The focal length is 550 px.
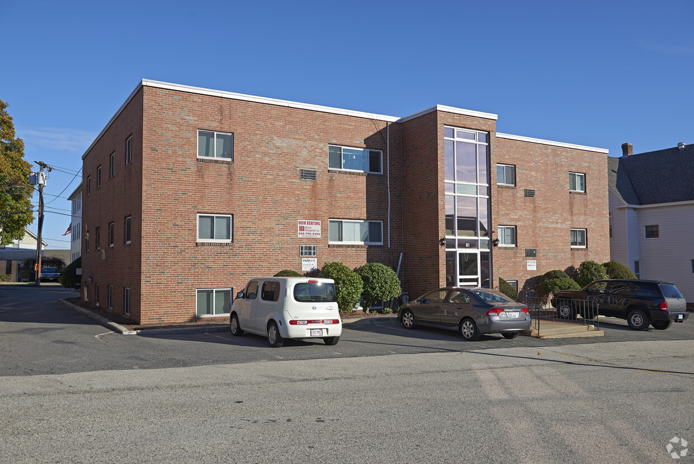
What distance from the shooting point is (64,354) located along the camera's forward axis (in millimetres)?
11641

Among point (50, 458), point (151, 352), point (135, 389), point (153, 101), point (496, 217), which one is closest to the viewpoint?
point (50, 458)

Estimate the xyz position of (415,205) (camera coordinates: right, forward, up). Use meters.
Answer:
(2.64, 21.25, 1.01)

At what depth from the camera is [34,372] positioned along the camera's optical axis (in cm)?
962

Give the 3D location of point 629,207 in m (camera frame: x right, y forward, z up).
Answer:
(17.16, 33.22, 1.51)

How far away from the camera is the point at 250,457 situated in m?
5.20

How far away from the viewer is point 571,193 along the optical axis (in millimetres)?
26578

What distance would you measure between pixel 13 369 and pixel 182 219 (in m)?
8.38

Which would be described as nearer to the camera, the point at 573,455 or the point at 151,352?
the point at 573,455

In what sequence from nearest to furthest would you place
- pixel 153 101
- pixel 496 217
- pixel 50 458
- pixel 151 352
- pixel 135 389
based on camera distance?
1. pixel 50 458
2. pixel 135 389
3. pixel 151 352
4. pixel 153 101
5. pixel 496 217

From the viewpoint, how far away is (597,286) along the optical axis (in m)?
19.9

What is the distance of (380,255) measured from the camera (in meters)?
21.2

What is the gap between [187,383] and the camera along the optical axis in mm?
8859

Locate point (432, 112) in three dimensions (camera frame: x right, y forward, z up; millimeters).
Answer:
(3213, 20484, 4469)

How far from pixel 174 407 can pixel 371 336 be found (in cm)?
867

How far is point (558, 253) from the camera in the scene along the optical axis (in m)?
25.7

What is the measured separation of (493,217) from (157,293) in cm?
1271

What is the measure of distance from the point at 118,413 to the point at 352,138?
51.3ft

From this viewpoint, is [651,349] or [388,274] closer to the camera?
[651,349]

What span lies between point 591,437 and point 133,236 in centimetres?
1567

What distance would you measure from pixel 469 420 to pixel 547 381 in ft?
11.0

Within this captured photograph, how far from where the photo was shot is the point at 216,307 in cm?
1806

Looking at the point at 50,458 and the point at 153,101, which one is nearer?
the point at 50,458
